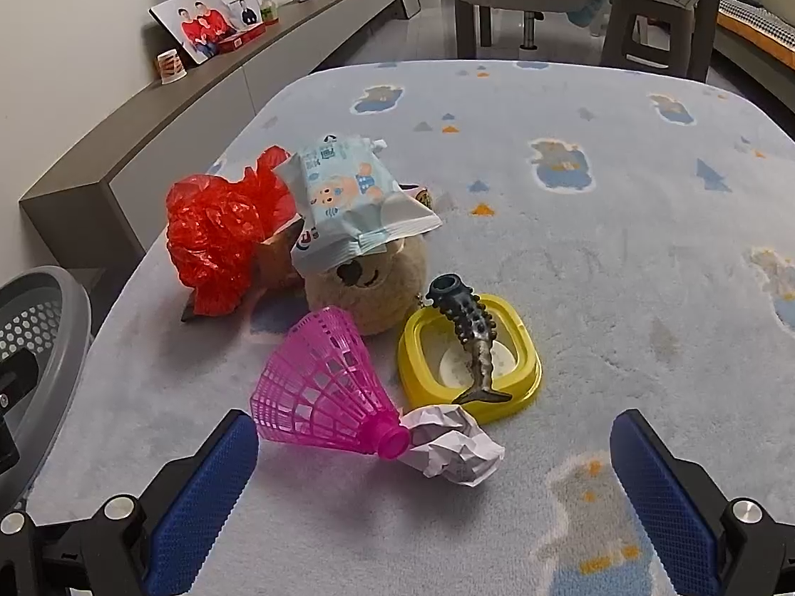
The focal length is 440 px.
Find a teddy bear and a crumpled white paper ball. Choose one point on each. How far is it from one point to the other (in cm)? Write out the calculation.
Teddy bear: pixel (368, 281), depth ≈ 22.1 cm
Crumpled white paper ball: pixel (452, 450), depth ≈ 16.3 cm
Gap in the image plane ≈ 7.9 cm
Depth gap = 22.1 - 16.3 = 5.8 cm
Total distance = √(gap in the image plane² + depth gap²) = √(7.9² + 5.8²) = 9.8 cm
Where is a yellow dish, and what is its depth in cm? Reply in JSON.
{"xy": [468, 367], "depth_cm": 21.4}
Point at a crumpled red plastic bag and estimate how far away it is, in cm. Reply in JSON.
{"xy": [219, 238], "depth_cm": 22.4}
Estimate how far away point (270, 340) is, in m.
0.246
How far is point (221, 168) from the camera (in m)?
0.391
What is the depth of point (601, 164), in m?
0.354
